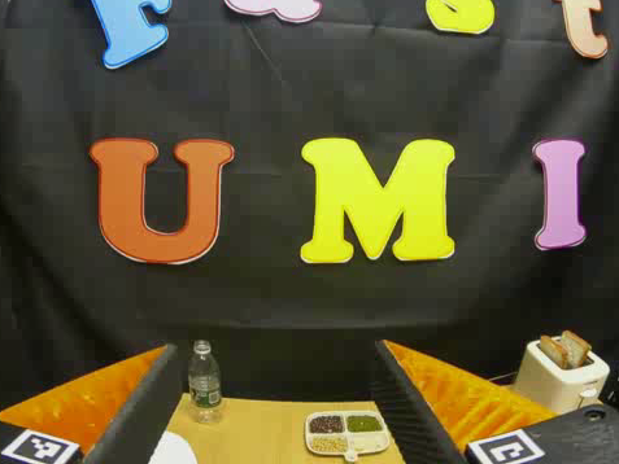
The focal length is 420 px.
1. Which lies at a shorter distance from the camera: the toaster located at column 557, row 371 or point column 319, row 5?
Between point column 319, row 5 and the toaster located at column 557, row 371, the nearer to the camera turns out to be the toaster located at column 557, row 371.
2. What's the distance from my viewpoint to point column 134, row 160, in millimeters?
Point column 134, row 160 is at a depth of 760 mm.
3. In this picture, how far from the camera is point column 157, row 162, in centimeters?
The range from the camera to point column 157, row 162 is 77 cm.
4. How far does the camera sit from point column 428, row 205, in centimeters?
Looking through the camera, point column 428, row 205 is about 82 cm away.
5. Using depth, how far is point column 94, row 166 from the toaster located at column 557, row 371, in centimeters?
From point column 94, row 166 to the toaster located at column 557, row 371 it is 98 cm.
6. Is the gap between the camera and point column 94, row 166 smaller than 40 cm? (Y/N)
N.
